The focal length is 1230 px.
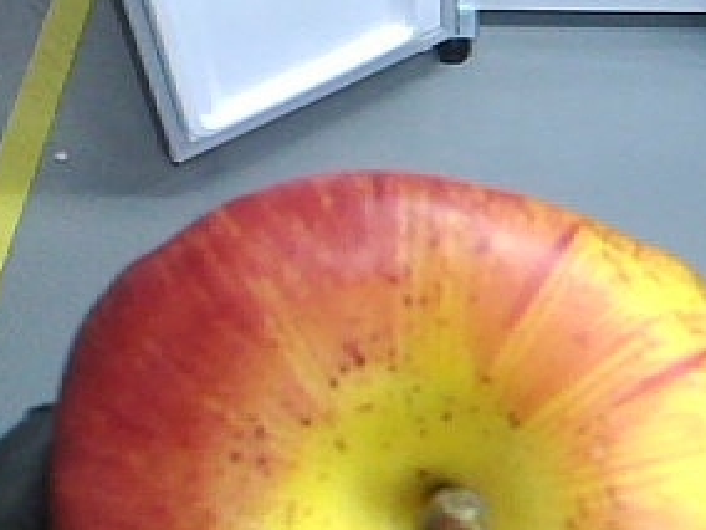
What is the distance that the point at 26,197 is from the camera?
4.788 feet

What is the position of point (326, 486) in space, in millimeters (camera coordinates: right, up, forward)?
(-2, -19, 104)

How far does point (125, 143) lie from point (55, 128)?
0.309 feet

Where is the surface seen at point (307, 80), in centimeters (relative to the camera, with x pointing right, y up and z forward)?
(-5.3, 21.1, 139.9)

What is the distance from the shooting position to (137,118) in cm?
151.8

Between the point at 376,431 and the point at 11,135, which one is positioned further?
the point at 11,135

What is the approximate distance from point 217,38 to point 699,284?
1.211 metres

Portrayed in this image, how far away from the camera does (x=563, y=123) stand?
4.752ft

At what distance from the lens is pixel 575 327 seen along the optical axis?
0.107 meters

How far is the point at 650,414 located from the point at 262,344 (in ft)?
0.110

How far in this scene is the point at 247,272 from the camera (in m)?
0.110

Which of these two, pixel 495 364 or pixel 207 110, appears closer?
pixel 495 364

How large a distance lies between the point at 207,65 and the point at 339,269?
123.0 centimetres

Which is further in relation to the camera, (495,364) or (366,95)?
(366,95)

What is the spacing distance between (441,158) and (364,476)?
1.356 meters

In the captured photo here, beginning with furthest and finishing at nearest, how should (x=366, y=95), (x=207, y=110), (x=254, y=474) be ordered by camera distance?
(x=366, y=95) > (x=207, y=110) > (x=254, y=474)

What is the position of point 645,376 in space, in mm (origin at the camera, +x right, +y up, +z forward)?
(25, -10, 106)

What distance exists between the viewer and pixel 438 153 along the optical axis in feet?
4.724

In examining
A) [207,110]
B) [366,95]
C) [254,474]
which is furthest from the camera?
[366,95]

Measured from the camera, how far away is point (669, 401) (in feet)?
0.346

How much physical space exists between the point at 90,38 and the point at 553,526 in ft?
5.180

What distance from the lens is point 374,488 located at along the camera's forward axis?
0.346 ft

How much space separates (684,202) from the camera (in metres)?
1.363
